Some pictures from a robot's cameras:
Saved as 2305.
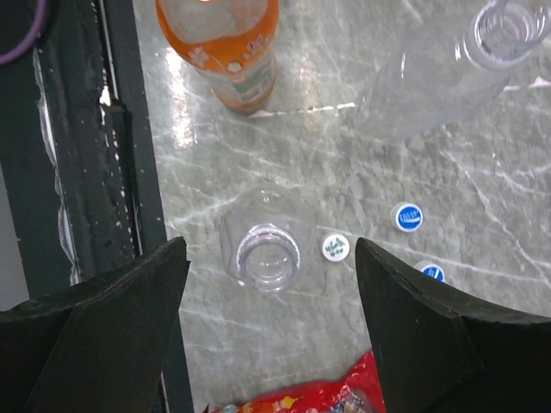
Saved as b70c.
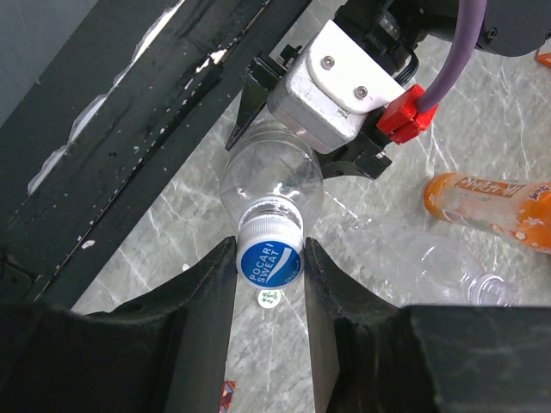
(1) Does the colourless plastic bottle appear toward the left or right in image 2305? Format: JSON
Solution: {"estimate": "right"}
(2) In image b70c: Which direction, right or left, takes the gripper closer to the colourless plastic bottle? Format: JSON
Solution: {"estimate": "right"}
